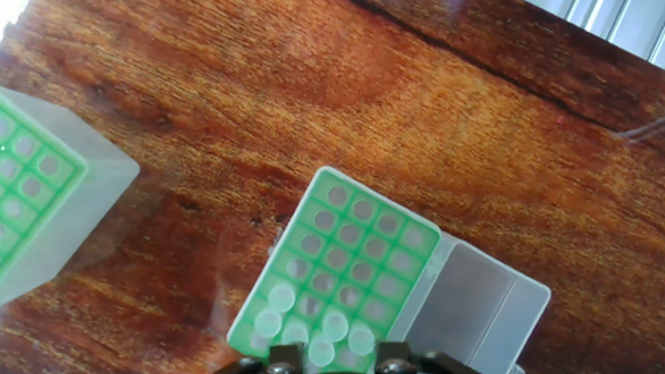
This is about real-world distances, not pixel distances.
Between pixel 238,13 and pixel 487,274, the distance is 28.2 centimetres.
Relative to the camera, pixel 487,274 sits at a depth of 42.8 centimetres.
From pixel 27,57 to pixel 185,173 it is 15.4 centimetres.
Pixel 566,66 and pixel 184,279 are 36.1 centimetres apart.
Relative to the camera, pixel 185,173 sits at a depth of 49.1 centimetres.
